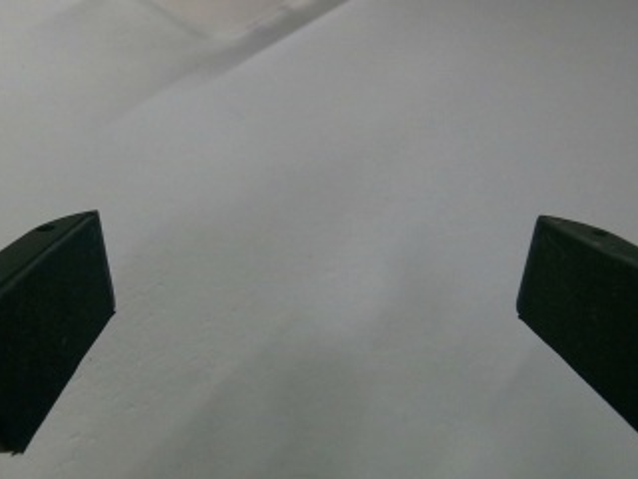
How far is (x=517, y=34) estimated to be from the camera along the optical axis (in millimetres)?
236

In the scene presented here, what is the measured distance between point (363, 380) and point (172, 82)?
180 mm

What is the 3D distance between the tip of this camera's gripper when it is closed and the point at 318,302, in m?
0.045

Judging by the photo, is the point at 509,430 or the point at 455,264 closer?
the point at 509,430

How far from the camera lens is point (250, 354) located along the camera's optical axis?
14.3 centimetres

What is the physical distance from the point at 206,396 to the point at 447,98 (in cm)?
16.9

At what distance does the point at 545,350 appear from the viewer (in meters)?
0.142

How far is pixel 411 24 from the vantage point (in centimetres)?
24.5

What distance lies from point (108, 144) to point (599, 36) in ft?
0.830

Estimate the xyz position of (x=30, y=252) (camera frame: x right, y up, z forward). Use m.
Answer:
(-0.049, -0.002, 0.070)

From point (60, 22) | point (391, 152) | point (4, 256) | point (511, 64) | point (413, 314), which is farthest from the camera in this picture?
point (60, 22)

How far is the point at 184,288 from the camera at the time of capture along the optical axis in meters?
0.157

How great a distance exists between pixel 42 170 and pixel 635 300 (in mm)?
221

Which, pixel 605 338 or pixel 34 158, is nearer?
pixel 605 338

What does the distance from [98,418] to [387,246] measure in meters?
0.115

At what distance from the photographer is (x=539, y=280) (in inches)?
3.66

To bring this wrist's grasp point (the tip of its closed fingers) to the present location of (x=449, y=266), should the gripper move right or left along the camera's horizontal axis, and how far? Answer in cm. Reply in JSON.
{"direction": "right", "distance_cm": 4.6}

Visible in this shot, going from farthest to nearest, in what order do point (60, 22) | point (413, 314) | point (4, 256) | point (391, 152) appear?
point (60, 22) > point (391, 152) > point (413, 314) > point (4, 256)

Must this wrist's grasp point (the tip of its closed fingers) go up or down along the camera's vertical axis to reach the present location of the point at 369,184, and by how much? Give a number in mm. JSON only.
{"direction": "up", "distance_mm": 25}

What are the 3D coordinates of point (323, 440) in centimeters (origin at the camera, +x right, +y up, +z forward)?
(0.1, -5.9, 12.8)

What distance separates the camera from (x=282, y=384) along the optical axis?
0.451 ft

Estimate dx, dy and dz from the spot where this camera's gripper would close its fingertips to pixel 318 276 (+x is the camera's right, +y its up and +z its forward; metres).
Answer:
(-0.002, -0.011, 0.047)

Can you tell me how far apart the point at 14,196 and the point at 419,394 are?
18.8cm

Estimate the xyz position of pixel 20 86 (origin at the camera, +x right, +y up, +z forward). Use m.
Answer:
(-0.168, 0.086, 0.230)

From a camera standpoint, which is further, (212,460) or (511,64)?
(511,64)

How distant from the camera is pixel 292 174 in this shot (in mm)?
186

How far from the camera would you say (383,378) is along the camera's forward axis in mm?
138
